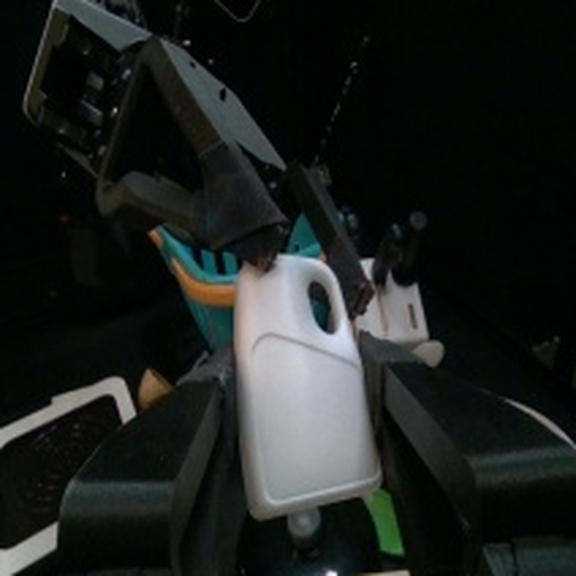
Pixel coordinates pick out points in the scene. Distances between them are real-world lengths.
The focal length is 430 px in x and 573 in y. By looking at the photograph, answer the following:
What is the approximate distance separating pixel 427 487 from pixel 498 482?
41 mm

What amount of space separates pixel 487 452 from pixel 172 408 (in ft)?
0.216

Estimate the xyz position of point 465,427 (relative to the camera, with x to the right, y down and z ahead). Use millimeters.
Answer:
(35, 21, 84)

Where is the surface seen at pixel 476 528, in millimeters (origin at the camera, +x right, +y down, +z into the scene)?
(32, 31, 72)

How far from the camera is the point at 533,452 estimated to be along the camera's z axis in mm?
75

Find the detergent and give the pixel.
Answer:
(302, 392)

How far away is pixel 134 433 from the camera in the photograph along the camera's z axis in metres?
0.088

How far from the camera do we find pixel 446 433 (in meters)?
0.083

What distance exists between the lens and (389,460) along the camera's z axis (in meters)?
0.117

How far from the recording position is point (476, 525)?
2.84 inches

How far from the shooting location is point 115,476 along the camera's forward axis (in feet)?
0.247

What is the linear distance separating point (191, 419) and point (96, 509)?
2.6cm

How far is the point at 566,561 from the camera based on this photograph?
70mm

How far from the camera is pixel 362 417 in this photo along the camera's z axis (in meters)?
0.120
